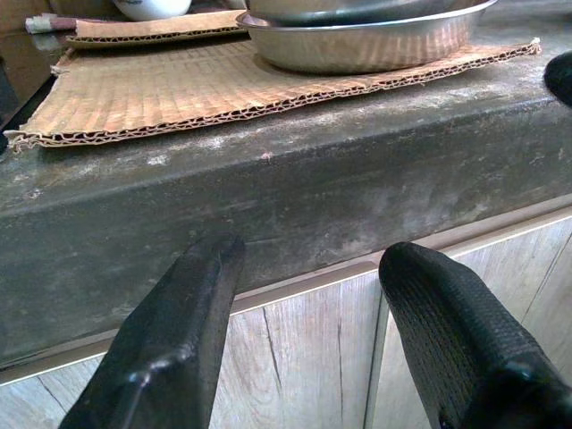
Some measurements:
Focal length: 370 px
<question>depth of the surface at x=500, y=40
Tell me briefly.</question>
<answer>Approximately 285 mm.</answer>
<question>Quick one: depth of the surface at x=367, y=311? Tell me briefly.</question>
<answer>242 mm or so.</answer>
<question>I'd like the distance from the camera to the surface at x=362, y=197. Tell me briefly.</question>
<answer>180 mm.</answer>
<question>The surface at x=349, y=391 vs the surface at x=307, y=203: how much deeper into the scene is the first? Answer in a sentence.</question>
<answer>I'd say 131 mm.</answer>
